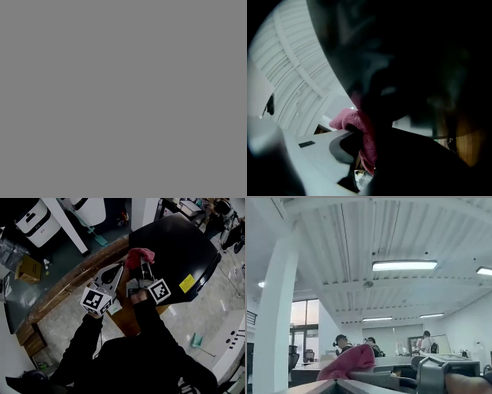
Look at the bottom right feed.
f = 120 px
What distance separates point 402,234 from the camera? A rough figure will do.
2.00 m
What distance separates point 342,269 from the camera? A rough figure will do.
2.55 m
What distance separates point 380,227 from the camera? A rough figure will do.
1.84 m
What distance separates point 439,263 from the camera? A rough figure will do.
2.77 m
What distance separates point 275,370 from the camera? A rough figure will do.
0.60 m
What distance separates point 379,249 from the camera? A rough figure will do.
2.22 m
